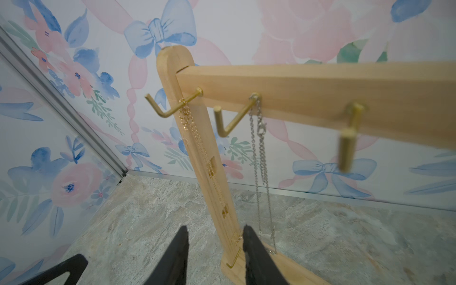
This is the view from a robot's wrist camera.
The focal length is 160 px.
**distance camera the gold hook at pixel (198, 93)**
0.109 m

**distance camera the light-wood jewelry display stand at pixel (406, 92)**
0.051 m

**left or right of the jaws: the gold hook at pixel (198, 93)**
Left

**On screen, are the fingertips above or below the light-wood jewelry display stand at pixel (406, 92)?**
Below

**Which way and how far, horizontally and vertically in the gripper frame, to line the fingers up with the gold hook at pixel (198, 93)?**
0.014 m to the left, 0.067 m up

